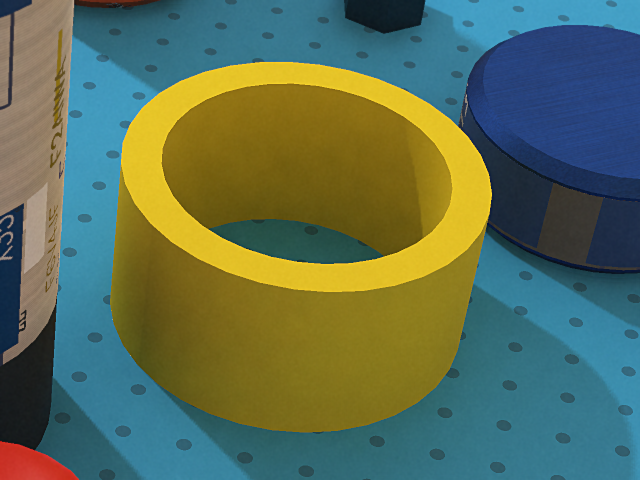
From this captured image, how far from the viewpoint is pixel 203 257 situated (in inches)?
18.79

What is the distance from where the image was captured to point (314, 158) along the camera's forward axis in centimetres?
55.5

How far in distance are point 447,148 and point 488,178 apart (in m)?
0.015

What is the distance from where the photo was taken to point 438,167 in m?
0.525

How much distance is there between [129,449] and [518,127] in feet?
0.493

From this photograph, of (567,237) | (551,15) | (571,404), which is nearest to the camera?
(571,404)

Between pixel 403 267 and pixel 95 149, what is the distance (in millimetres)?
137

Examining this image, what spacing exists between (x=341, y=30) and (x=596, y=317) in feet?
0.494

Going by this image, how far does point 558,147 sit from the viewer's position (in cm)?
55.4

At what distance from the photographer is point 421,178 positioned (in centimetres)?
53.6

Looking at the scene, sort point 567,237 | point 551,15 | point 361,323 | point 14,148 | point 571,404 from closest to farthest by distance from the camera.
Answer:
point 14,148 → point 361,323 → point 571,404 → point 567,237 → point 551,15

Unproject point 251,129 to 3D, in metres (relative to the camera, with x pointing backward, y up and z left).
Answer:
(-0.545, 0.031, 0.019)

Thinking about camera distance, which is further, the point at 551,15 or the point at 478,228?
the point at 551,15

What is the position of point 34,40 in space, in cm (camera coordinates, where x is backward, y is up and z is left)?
(-40.1, 4.1, 5.8)

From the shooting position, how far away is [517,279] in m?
0.562

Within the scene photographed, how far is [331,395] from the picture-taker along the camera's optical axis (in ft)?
1.629

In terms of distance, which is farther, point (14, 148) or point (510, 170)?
point (510, 170)

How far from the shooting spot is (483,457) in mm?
505

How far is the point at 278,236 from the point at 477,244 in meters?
0.082

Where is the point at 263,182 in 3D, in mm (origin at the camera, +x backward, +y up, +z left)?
(-559, 16, 16)

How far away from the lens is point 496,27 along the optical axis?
66.4 cm

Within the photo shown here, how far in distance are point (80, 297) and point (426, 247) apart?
101 millimetres
